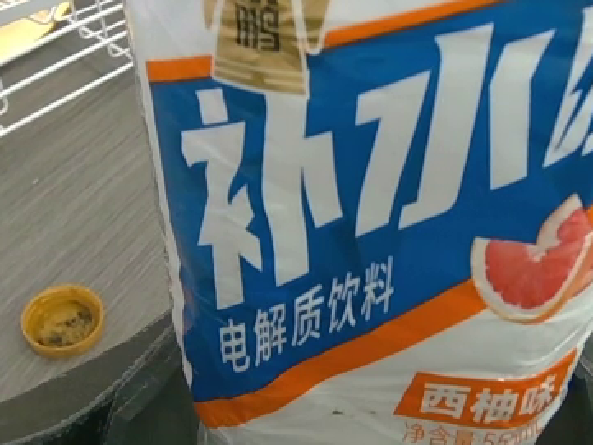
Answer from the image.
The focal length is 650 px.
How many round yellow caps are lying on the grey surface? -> Just one.
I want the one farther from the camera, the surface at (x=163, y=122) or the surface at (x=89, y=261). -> The surface at (x=89, y=261)
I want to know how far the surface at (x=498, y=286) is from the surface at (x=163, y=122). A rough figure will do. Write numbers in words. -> Forty-two millimetres
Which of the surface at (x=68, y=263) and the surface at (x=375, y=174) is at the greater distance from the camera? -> The surface at (x=68, y=263)
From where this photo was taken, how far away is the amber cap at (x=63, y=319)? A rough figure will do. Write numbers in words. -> Three hundred seventy-one millimetres
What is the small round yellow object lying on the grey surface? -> It looks like a plastic bottle cap lying with its open side up.
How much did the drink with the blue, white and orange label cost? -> The photo doesn't show a price, so I can't tell what it cost.
